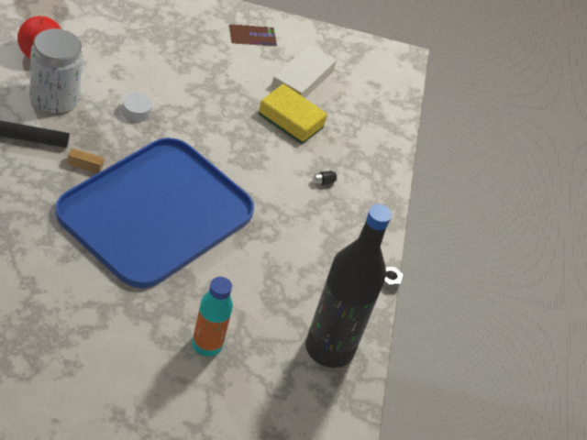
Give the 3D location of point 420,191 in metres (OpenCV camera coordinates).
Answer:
(0.328, -0.075, 3.034)

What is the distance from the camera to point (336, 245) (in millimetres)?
1877

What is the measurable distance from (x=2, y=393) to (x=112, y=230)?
330 millimetres

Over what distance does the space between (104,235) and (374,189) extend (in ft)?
1.54

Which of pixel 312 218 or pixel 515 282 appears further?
pixel 515 282

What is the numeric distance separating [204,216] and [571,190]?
5.142ft

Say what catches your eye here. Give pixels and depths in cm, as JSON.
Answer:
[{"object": "bottle", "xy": [349, 294], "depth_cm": 159.1}, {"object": "card", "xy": [252, 35], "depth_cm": 218.0}]

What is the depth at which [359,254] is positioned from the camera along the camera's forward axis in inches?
61.45

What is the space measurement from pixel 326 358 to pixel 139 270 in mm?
310

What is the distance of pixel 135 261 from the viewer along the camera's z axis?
1772 mm

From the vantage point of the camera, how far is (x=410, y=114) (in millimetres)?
2121

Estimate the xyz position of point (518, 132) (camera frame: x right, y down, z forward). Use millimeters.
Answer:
(625, -243, 3263)

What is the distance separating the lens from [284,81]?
2.07 meters

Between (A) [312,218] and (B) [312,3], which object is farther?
(B) [312,3]

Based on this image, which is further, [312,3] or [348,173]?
[312,3]

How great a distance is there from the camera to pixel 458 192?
10.028 feet

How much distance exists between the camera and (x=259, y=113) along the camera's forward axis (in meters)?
2.04

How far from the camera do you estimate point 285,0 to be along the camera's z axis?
135.89 inches
